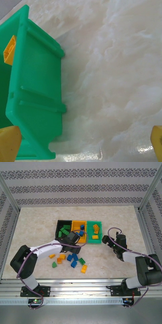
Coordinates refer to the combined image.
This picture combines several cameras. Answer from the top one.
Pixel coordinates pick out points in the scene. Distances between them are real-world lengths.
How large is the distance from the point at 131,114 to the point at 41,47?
13.8 centimetres

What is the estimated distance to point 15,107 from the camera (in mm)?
114

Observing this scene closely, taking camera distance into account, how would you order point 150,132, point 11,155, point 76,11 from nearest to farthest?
point 11,155 < point 150,132 < point 76,11

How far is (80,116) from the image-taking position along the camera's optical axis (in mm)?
164

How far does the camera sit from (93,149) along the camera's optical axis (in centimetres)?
14.2

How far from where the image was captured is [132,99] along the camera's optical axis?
0.451ft

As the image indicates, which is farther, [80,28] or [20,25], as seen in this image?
[80,28]

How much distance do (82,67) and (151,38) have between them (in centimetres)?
9.4

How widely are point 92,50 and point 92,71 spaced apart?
3.4 cm

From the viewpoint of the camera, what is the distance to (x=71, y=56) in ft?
0.69

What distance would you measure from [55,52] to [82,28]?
2.41 inches

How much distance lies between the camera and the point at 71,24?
237mm

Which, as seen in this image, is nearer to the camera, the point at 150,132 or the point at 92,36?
the point at 150,132

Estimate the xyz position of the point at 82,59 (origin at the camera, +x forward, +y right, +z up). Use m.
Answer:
(0.194, 0.002, 0.031)

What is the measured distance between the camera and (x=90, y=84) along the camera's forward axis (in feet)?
0.56

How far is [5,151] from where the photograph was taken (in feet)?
0.25

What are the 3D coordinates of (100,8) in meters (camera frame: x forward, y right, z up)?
(0.210, 0.031, 0.114)
